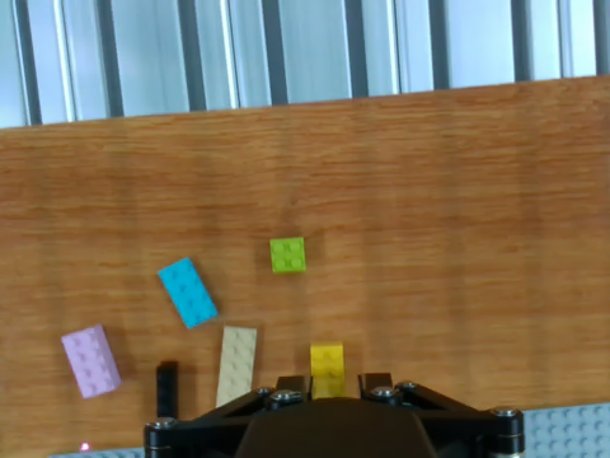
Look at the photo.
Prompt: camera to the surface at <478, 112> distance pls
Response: 280mm

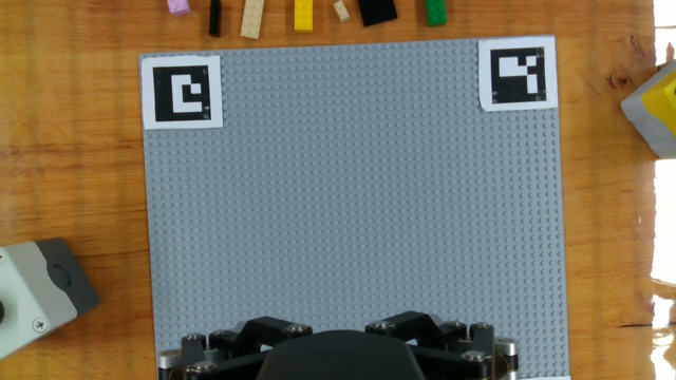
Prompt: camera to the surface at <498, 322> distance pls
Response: 446mm

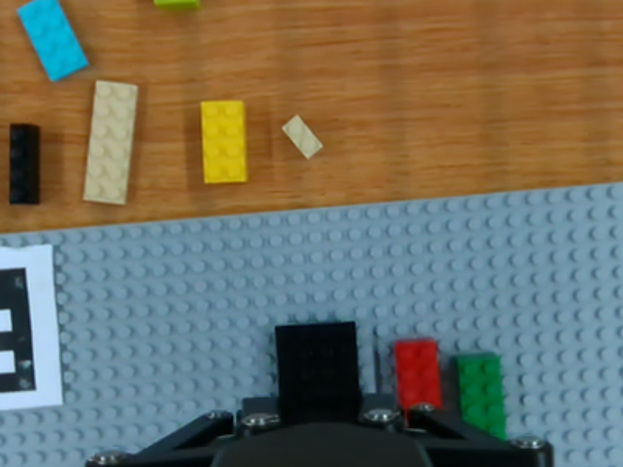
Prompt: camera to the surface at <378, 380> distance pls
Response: 283mm

